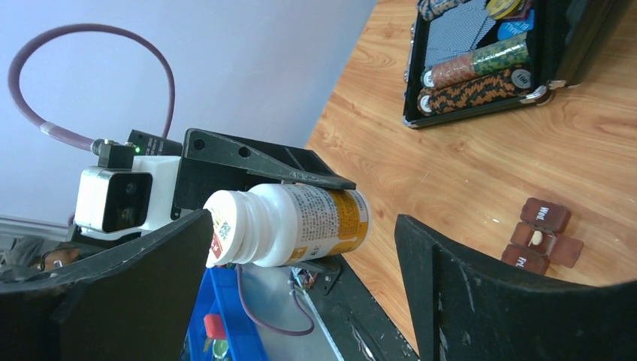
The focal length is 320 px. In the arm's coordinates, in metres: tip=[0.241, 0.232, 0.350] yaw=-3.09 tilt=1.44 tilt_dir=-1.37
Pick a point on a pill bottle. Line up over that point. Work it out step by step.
Pill bottle: pixel (284, 223)
Where the gripper would land: (562, 290)
Offset right in the image ≈ -0.027 m
Offset up in the image ≈ 0.006 m
Image right, in the arm's axes = (cos(yaw), sin(yaw)) = (cos(-3.09), sin(-3.09)) = (-0.999, -0.052)
Image up, in the arm's axes = (-sin(yaw), cos(yaw)) = (0.052, -0.999)
Move = offset right · image right + offset up · image up = -0.027 · (-0.999, -0.052) + 0.006 · (0.052, -0.999) = (0.027, -0.005) m
Target = tip + move = (0.241, 0.232) + (0.027, -0.005) = (0.268, 0.227) m
Length of the move = √(0.027² + (-0.005)²) = 0.027 m
Lined up to begin with (within 0.02 m)? 0.027 ≥ 0.02, so no
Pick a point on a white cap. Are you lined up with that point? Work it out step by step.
White cap: pixel (224, 204)
Where the gripper would land: (562, 290)
Offset right in the image ≈ -0.038 m
Offset up in the image ≈ 0.013 m
Image right, in the arm's axes = (cos(yaw), sin(yaw)) = (cos(-3.09), sin(-3.09)) = (-0.999, -0.052)
Image up, in the arm's axes = (-sin(yaw), cos(yaw)) = (0.052, -0.999)
Move = offset right · image right + offset up · image up = -0.038 · (-0.999, -0.052) + 0.013 · (0.052, -0.999) = (0.039, -0.011) m
Target = tip + move = (0.241, 0.232) + (0.039, -0.011) = (0.280, 0.221) m
Length of the move = √(0.039² + (-0.011)²) = 0.041 m
Lined up (within 0.02 m)? 0.041 ≥ 0.02, so no
